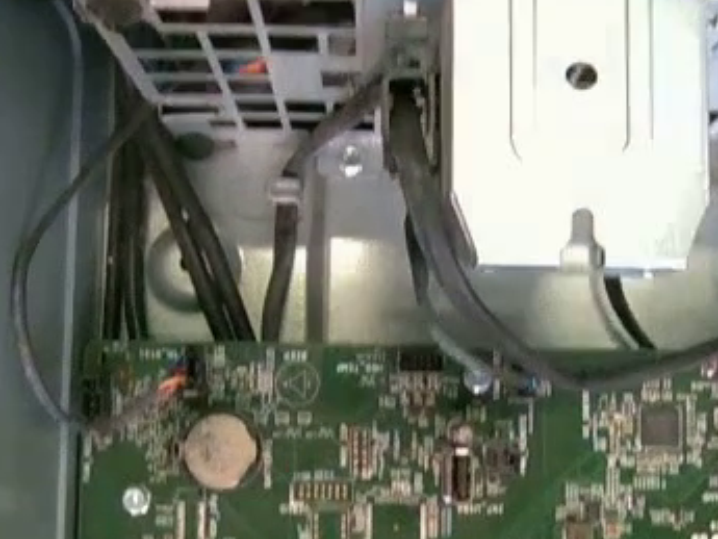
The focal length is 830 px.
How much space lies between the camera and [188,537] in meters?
0.22

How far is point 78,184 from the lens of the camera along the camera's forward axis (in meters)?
0.21

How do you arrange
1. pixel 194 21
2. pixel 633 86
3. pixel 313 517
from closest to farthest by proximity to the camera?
pixel 633 86
pixel 194 21
pixel 313 517

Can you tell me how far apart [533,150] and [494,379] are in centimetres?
9.0

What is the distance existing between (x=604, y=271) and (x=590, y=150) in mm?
23

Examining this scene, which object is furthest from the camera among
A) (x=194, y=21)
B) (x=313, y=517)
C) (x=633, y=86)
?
(x=313, y=517)

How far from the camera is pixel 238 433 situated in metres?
0.22

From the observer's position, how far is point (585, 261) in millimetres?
154

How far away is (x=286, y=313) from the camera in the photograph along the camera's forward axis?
24.8 centimetres

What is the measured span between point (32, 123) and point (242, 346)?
0.08m

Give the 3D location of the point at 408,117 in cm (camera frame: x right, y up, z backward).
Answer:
(1.0, 3.1, -17.6)

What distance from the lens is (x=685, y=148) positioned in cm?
15.6

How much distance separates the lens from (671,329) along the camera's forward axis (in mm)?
245

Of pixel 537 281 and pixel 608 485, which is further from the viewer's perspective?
pixel 537 281

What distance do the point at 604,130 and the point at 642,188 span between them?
0.51 inches

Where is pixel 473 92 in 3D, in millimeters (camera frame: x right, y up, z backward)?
(21, 32, -158)

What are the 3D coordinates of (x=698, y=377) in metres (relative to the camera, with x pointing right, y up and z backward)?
(0.096, -0.031, -0.230)

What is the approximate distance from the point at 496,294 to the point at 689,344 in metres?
0.06

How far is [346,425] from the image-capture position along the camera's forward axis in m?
0.23

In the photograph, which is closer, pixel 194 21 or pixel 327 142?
pixel 194 21

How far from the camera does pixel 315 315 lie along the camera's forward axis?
0.25 metres

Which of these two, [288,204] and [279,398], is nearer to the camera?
[279,398]

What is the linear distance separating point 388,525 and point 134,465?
0.238 feet
